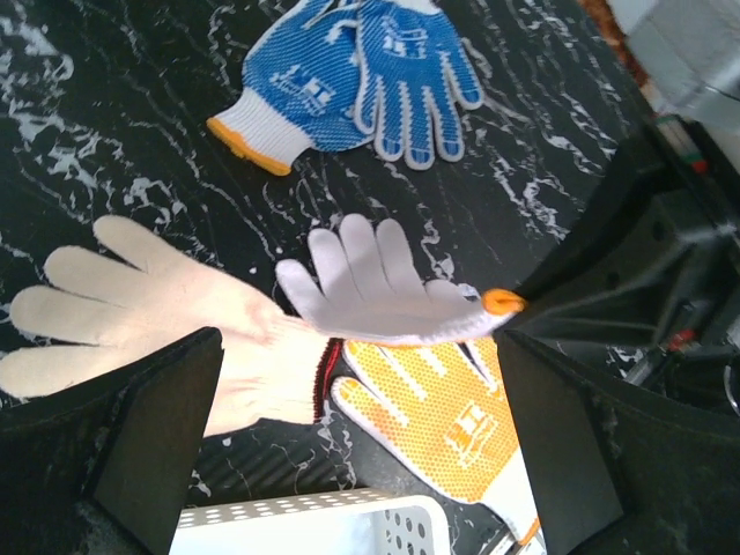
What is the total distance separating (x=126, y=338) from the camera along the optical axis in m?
0.31

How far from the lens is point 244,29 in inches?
15.63

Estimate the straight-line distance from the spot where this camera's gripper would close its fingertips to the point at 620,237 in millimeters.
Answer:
131

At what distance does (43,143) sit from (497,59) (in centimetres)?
44.0

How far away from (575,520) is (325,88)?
38.7cm

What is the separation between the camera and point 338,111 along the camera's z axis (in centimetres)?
40.1

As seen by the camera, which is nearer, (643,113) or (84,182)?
(84,182)

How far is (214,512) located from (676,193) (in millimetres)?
295

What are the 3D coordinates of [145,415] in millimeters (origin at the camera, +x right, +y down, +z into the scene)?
(-47, 29, 98)

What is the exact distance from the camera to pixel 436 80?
0.45 m

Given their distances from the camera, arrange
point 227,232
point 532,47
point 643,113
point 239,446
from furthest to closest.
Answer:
point 643,113, point 532,47, point 227,232, point 239,446

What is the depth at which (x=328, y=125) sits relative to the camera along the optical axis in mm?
387

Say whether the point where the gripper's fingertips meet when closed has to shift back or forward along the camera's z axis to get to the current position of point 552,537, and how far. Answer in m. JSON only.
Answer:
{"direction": "back", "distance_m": 0.042}

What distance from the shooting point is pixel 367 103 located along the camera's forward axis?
1.329ft

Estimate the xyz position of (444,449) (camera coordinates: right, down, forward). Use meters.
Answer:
(0.067, 0.135, 0.363)

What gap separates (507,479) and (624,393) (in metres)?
0.33

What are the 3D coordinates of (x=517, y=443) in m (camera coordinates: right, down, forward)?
(0.134, 0.139, 0.387)

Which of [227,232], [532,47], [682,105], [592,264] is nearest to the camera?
[682,105]

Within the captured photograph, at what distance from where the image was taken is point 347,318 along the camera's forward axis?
0.34 meters

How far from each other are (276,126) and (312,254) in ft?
0.37

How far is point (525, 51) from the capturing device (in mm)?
513

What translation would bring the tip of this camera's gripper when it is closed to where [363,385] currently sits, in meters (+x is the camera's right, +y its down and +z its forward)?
(0.003, 0.064, 0.210)

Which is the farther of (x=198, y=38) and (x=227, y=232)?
(x=198, y=38)

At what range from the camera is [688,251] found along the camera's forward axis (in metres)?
0.17

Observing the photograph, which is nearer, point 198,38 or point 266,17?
point 198,38

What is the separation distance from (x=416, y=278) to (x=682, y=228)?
9.41 inches

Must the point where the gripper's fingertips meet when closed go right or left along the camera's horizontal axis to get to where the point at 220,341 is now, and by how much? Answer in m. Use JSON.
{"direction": "left", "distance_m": 0.046}
